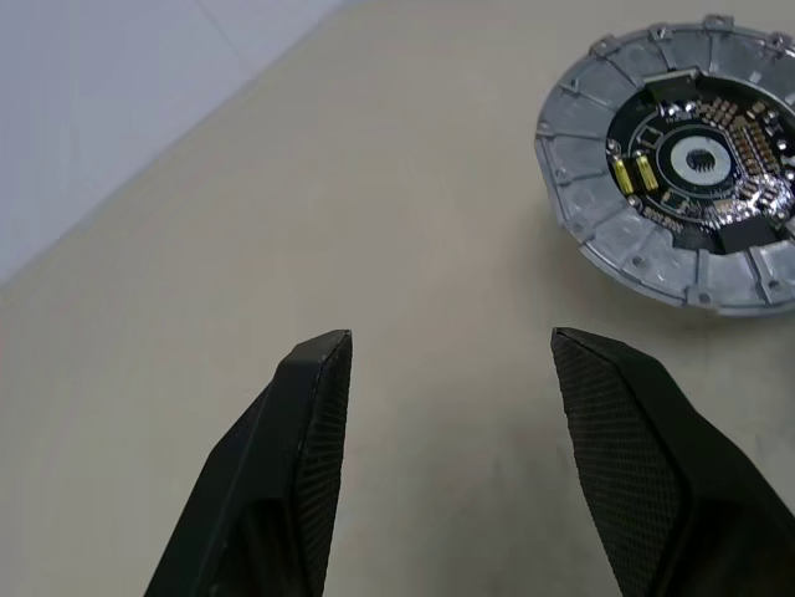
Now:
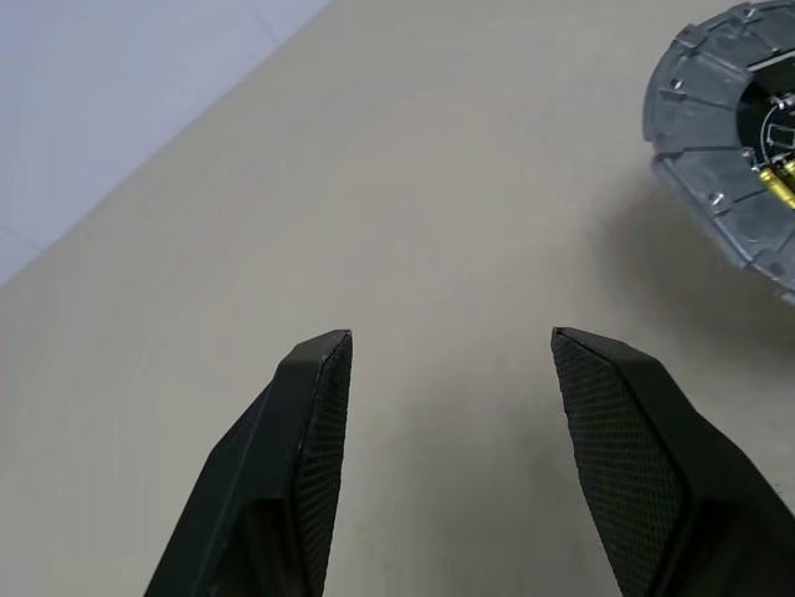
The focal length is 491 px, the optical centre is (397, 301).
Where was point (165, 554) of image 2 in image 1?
on the gripper
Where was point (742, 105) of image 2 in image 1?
moved
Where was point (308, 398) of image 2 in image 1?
on the gripper
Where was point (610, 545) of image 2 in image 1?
on the gripper
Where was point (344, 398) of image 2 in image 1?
on the gripper
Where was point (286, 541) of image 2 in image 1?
on the gripper
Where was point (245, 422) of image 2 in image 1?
on the gripper
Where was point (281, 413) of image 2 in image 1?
on the gripper
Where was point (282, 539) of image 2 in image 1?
on the gripper
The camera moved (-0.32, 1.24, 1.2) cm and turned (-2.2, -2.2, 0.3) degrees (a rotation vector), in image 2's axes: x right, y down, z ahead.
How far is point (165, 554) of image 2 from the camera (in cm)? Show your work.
In image 1: it moves with the camera, so can't triangulate
Estimated depth ~ 5.7 cm
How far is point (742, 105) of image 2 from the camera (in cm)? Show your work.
In image 1: it moved, so can't triangulate
Estimated depth ~ 11.2 cm
